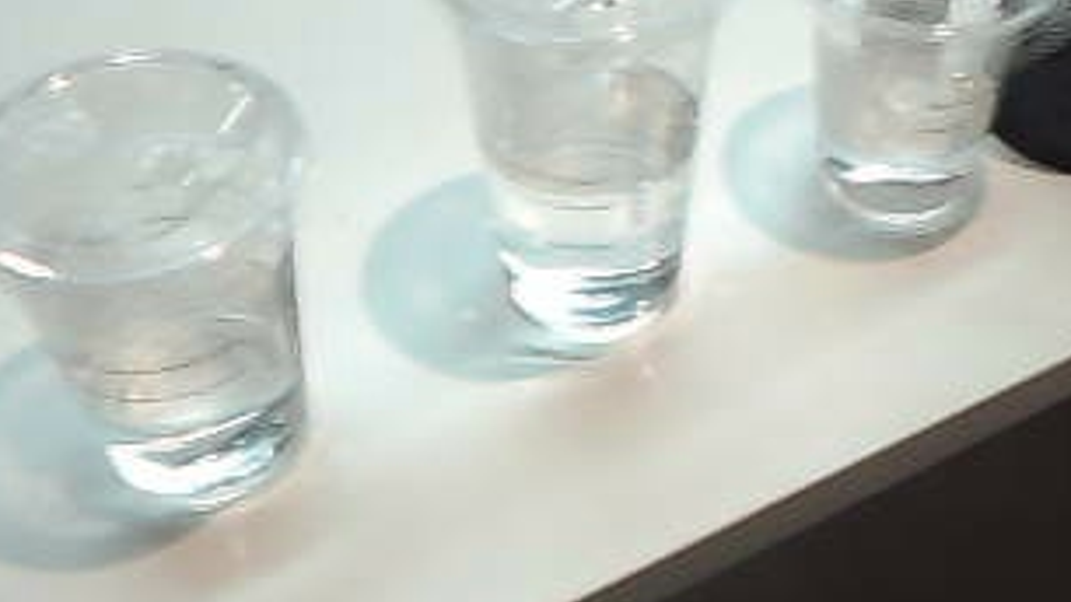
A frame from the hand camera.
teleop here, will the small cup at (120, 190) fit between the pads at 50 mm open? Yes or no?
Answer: No.
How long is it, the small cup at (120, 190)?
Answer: Roughly 135 mm.
